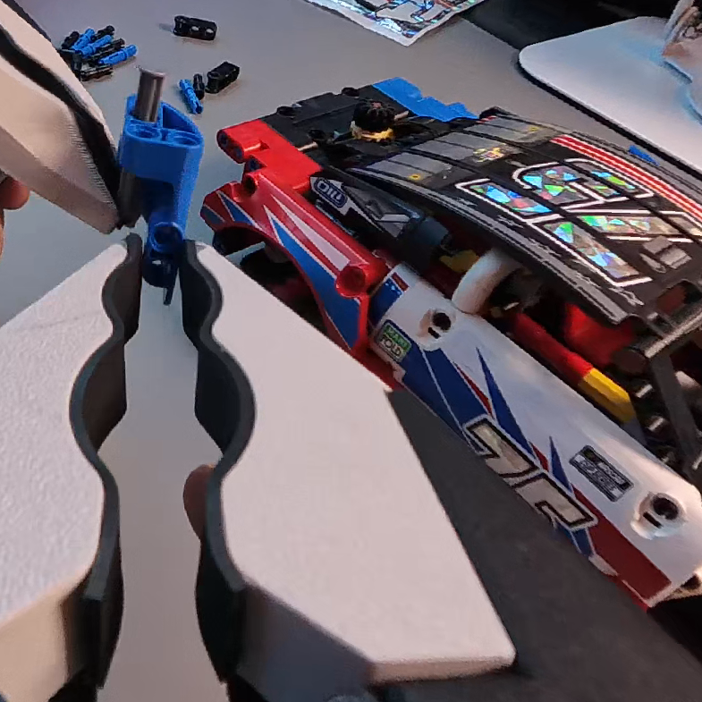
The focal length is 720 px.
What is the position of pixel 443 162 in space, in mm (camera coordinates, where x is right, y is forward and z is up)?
(23, 221, 55)

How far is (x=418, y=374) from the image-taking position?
0.681ft

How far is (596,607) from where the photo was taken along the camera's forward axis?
3.05 inches

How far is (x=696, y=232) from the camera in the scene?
8.46 inches

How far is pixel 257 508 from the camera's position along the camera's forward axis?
0.257 feet

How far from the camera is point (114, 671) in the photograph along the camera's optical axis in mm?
161

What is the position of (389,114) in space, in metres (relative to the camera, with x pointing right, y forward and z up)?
(0.009, 0.244, 0.078)

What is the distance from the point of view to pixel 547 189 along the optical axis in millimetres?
213

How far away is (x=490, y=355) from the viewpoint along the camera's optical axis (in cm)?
19.9

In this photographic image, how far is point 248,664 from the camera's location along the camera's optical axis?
76 millimetres

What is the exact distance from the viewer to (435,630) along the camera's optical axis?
7.1 cm
